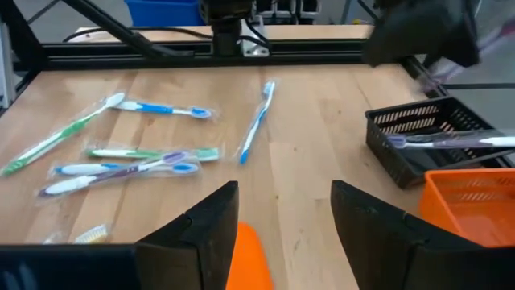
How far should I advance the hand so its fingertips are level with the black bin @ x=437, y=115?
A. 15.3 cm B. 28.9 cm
B.

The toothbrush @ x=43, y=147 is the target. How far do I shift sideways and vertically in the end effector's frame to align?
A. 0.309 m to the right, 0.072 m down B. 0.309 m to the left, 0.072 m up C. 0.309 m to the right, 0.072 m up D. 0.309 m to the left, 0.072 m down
D.

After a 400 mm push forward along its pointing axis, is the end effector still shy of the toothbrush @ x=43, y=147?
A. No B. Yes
A.

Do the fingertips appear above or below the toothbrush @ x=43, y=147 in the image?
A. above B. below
B.

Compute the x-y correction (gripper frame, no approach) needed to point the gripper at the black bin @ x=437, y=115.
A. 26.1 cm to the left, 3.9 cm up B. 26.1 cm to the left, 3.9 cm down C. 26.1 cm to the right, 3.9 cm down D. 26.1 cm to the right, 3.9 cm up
C.

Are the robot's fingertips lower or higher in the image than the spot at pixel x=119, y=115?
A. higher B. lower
B.

